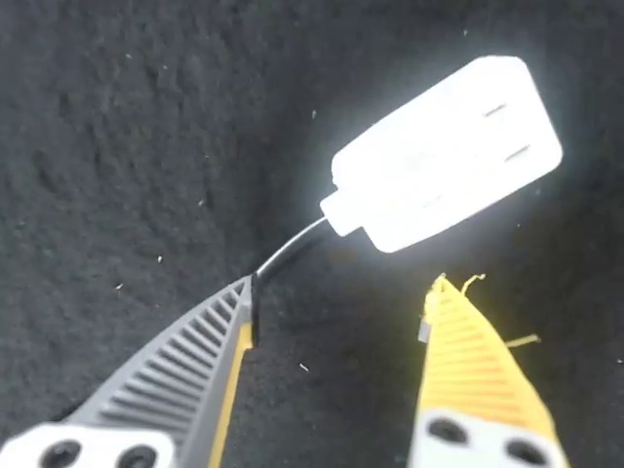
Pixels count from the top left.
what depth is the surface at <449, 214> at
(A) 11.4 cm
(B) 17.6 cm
A
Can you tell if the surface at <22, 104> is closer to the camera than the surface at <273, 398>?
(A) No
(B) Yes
B
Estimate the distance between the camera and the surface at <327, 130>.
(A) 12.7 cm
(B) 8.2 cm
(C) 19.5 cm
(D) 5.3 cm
A
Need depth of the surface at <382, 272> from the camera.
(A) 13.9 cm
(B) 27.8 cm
A
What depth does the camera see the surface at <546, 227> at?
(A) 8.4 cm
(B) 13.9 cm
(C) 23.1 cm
B
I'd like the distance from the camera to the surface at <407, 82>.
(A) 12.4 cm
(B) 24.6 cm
A
